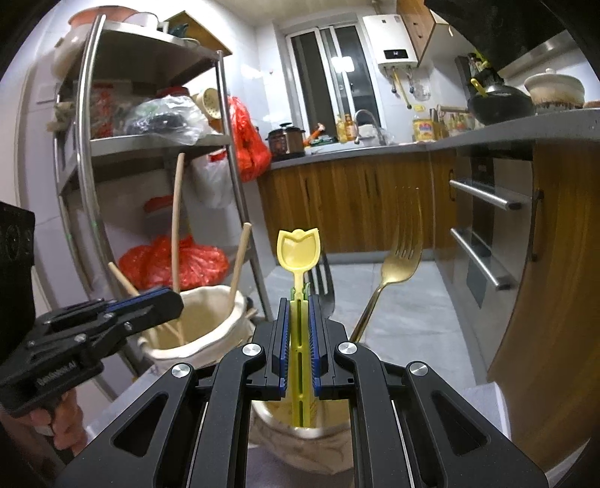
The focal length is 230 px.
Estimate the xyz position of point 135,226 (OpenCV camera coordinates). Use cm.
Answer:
(-64.3, -8.7, 73.4)

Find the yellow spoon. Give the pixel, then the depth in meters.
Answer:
[299,251], 0.149 meters

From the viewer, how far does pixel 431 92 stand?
139.5cm

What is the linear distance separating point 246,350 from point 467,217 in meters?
0.95

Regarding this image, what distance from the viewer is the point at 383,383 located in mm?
60

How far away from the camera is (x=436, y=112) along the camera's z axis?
1332mm

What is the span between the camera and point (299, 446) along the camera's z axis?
0.09m

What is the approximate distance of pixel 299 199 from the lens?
5.205 ft

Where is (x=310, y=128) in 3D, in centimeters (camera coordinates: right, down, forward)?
(9.7, -115.8, 202.2)

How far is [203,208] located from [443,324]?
1.30 metres

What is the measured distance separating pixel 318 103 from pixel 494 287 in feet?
6.94

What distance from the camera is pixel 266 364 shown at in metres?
0.08

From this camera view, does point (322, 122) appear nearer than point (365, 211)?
No

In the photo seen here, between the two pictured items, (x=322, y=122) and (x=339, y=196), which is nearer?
(x=339, y=196)

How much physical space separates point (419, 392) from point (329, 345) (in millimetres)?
40

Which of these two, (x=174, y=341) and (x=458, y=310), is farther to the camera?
(x=458, y=310)

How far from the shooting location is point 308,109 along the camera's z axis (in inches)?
76.82

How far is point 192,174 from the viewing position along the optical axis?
3.077 ft
